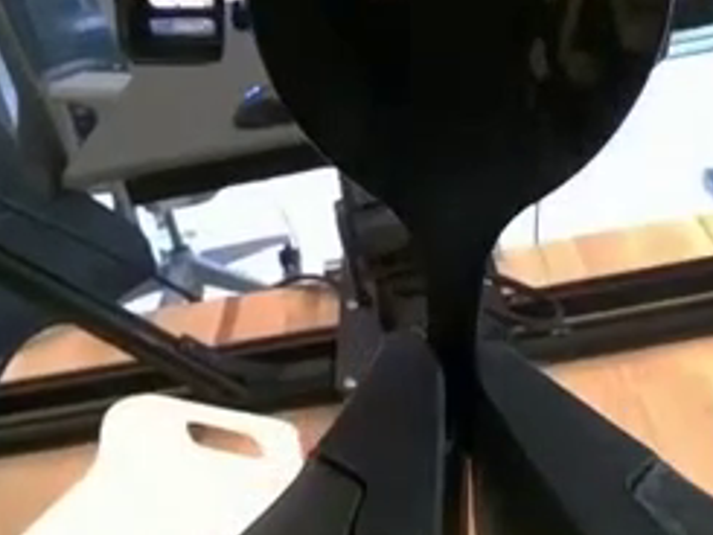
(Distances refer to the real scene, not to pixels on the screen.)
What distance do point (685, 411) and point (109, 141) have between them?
77.6 centimetres

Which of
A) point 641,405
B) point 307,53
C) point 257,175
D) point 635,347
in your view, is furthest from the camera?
point 257,175

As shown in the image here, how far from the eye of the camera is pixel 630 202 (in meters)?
2.63

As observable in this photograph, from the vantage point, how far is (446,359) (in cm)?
10.0

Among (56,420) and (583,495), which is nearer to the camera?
(583,495)

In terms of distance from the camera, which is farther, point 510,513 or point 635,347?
point 635,347

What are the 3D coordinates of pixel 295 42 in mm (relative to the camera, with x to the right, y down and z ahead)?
(-6, -23, 95)

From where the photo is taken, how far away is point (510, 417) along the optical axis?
8.4 cm

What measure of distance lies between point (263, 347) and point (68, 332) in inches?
7.81

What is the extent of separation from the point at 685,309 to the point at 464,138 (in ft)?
1.99

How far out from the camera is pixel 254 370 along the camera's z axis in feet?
2.25

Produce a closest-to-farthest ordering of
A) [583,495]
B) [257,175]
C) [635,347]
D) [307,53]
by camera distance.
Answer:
1. [583,495]
2. [307,53]
3. [635,347]
4. [257,175]

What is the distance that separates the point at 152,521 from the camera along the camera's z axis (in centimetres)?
56.3

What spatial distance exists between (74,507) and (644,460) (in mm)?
516

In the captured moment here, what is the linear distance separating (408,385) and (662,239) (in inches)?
27.88

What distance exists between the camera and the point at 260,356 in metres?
0.72

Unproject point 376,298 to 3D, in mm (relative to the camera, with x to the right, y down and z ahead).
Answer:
(15, 21, 687)

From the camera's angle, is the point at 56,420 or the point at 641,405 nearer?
the point at 641,405

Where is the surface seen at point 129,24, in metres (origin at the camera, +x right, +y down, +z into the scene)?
(-0.076, -0.081, 0.314)

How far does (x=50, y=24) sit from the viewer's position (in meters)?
2.05

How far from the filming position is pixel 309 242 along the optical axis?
2587 millimetres

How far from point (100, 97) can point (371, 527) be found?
196.9 cm

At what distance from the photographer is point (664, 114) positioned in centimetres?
311.6
